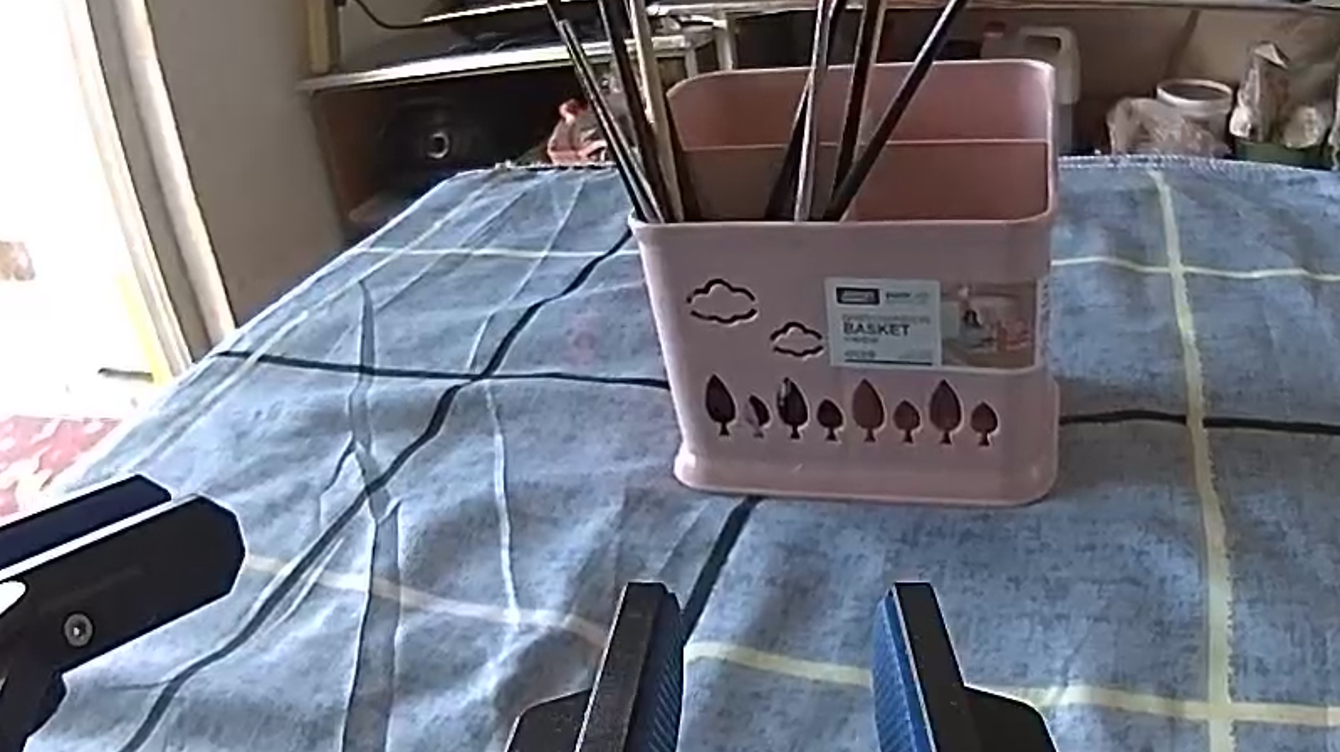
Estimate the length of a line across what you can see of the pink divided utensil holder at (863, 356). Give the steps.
True size ~ 13.9 cm
Opposite edges: (647, 285), (1047, 282)
Apparent size = sqrt((1047 - 647)**2 + (285 - 282)**2) = 400 px
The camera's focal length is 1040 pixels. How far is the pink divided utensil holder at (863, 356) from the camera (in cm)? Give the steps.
Depth = focal length * true size / apparent size = 1040 * 13.9 / 400 = 36.1 cm
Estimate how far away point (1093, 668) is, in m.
0.285
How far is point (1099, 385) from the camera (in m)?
0.424
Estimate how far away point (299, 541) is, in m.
0.387
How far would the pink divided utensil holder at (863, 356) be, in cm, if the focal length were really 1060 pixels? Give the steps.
Depth = focal length * true size / apparent size = 1060 * 13.9 / 400 = 36.8 cm
